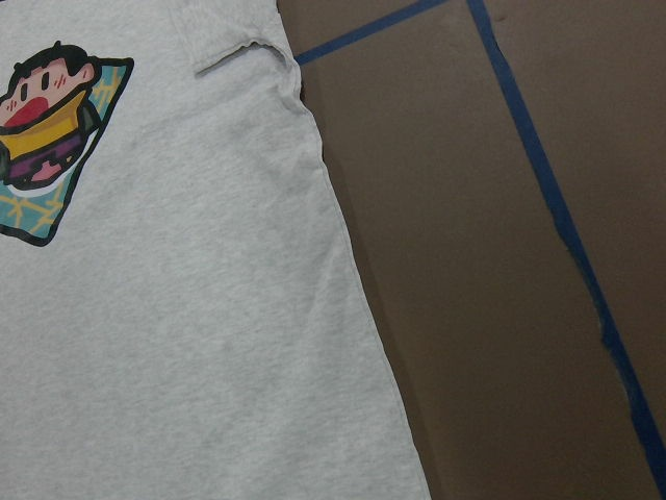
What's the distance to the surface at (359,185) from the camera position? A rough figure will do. 33 cm
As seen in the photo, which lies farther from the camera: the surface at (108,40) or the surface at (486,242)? The surface at (108,40)
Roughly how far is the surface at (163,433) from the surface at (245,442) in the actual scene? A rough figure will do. 6 cm
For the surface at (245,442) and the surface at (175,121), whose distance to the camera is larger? The surface at (175,121)
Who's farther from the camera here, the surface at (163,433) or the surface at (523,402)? The surface at (163,433)
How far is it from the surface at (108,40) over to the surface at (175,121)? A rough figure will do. 13 cm
